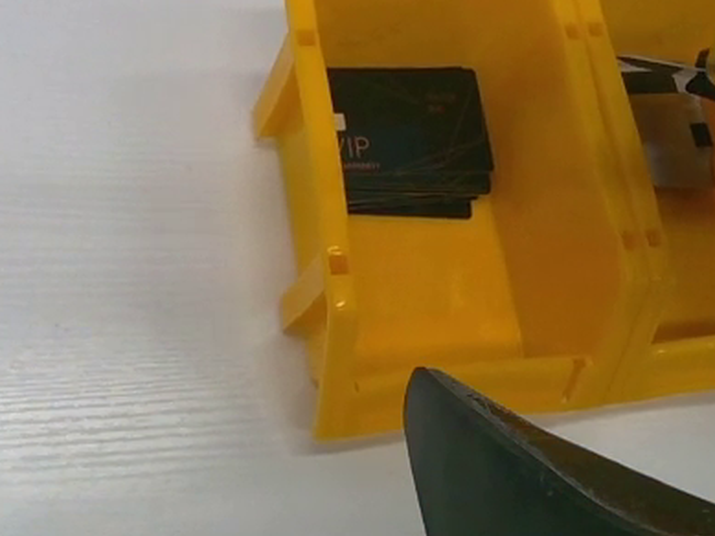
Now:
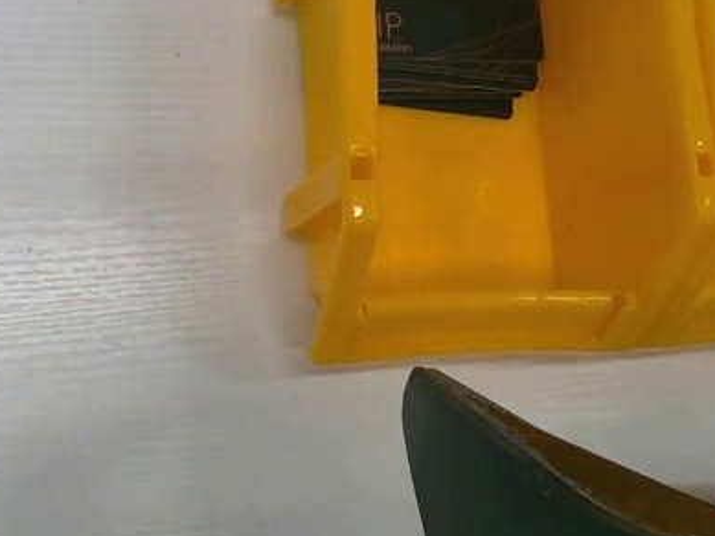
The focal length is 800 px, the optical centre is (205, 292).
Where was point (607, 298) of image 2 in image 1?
[568, 361]
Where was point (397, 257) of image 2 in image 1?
[382, 342]
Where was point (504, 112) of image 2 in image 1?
[464, 214]
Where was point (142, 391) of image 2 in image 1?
[161, 473]
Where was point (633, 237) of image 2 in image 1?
[582, 309]
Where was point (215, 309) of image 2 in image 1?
[223, 396]
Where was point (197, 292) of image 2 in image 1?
[206, 382]
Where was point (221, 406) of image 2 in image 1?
[233, 483]
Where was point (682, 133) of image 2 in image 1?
[606, 215]
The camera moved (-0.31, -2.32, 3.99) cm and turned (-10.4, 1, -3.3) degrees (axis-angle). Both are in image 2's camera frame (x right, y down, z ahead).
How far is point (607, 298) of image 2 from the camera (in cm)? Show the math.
Same point in image 1: (568, 361)
Lens distortion: small
With the camera's turn undone = (568, 361) rotated by (10.4, -1, 3.3) degrees = (550, 236)
Disparity in y = 236 - 298 = -62 px
Pixels from centre = 236 - 292 = -56 px
Depth = (focal length · move down - pixels from centre · move ahead) / disparity = (800 · (-2.32) - (-56) · 3.99) / (-62) = (-1856 - (-223.44)) / (-62) = -1632.56 / (-62) = 26.3 cm
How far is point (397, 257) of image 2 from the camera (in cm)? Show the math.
Same point in image 1: (382, 342)
Lens distortion: small
With the camera's turn undone = (382, 342) rotated by (10.4, -1, 3.3) degrees = (369, 206)
Disparity in y = 206 - 257 = -51 px
Pixels from centre = 206 - 292 = -86 px
Depth = (focal length · move down - pixels from centre · move ahead) / disparity = (800 · (-2.32) - (-86) · 3.99) / (-51) = (-1856 - (-343.14)) / (-51) = -1512.86 / (-51) = 29.7 cm
